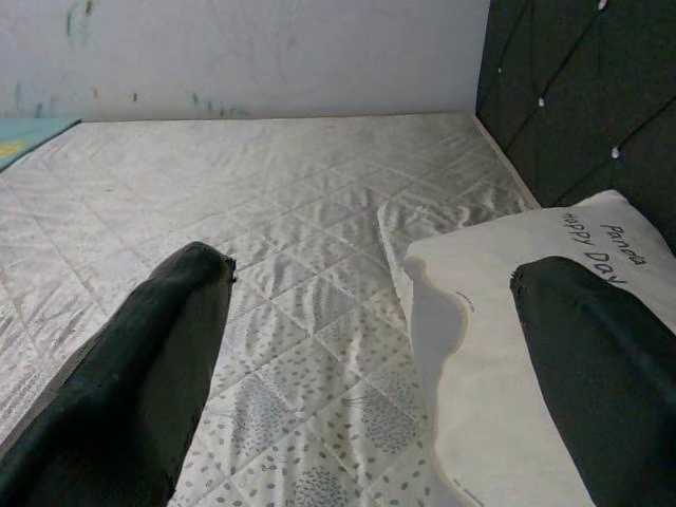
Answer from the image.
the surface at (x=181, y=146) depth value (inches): 45
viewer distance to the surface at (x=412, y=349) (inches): 22
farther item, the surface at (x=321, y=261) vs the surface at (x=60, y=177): surface at (x=60, y=177)
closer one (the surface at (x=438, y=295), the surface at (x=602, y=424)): surface at (x=602, y=424)
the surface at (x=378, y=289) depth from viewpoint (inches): 27
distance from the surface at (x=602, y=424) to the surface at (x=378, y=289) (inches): 24
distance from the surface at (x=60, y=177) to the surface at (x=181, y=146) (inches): 12
